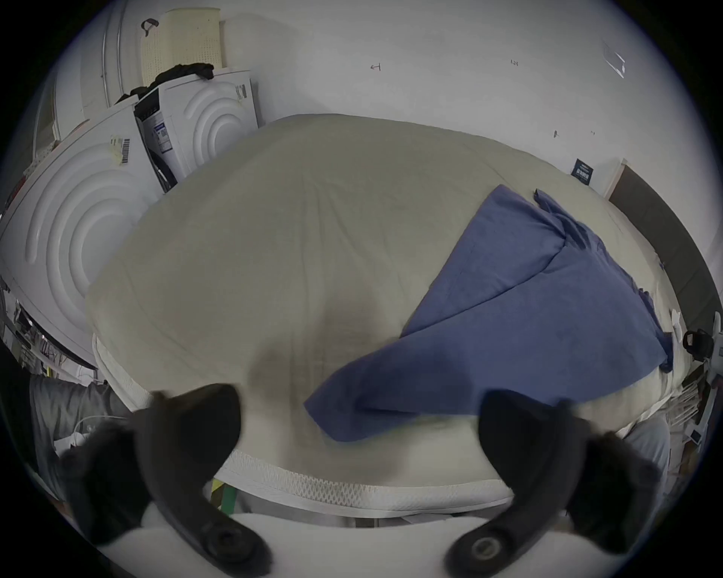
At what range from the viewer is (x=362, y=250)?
9.03 inches

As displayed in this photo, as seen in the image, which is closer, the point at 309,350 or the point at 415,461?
the point at 415,461

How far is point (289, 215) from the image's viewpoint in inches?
10.58

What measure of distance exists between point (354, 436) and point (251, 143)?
769 mm

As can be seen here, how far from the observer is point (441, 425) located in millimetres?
130

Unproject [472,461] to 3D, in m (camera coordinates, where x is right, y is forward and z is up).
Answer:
(0.083, 0.111, -0.128)

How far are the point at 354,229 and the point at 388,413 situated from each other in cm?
20.0

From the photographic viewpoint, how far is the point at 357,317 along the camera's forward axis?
183mm

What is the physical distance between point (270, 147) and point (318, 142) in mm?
135

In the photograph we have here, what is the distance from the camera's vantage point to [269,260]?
8.68 inches

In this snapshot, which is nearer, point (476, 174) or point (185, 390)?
point (185, 390)

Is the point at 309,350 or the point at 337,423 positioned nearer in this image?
the point at 337,423

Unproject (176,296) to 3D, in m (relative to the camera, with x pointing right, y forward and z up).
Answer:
(-0.219, 0.190, -0.008)

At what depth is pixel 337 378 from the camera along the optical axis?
148 mm

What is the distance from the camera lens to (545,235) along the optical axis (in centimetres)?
26.3

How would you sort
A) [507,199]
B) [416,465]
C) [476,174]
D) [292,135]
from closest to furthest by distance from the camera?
[416,465], [507,199], [476,174], [292,135]

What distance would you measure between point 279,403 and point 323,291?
105 mm

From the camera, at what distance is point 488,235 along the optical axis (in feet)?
0.84

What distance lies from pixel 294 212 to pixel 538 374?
341mm

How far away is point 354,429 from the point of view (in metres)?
0.13

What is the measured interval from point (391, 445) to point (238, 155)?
683 mm

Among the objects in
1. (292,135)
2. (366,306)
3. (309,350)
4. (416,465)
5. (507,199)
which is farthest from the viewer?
(292,135)

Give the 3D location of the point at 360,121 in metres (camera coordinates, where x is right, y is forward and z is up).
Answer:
(-0.004, 0.658, 0.648)
